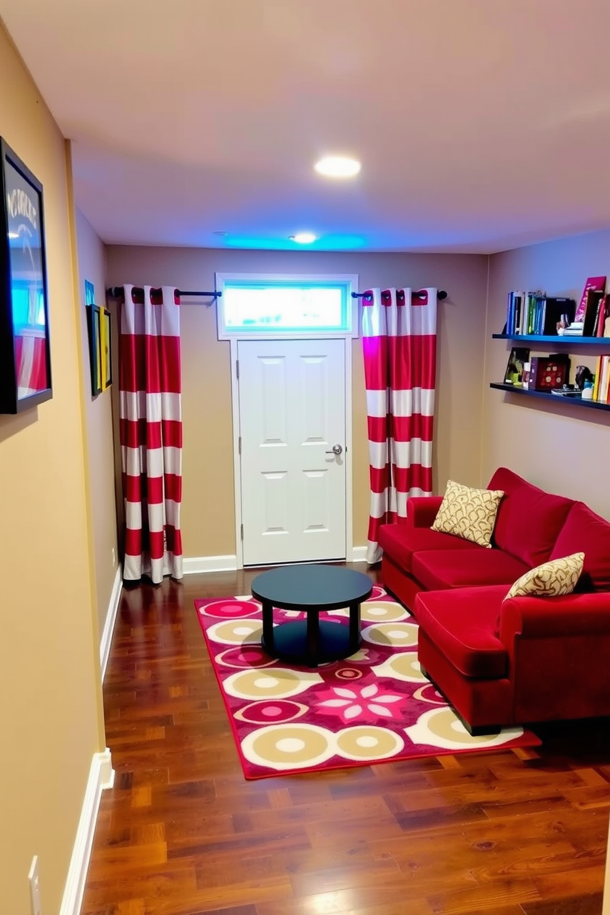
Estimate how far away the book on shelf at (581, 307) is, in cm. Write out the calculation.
Edge pixels: (597, 276), (582, 321)
True span ≈ 28.1 cm
Span in pixels = √((597 - 582)² + (321 - 276)²) = 47 px
Focal length ≈ 710 px
Depth = focal length × true span / span in pixels = 710 × 28.1 / 47 = 424.5 cm
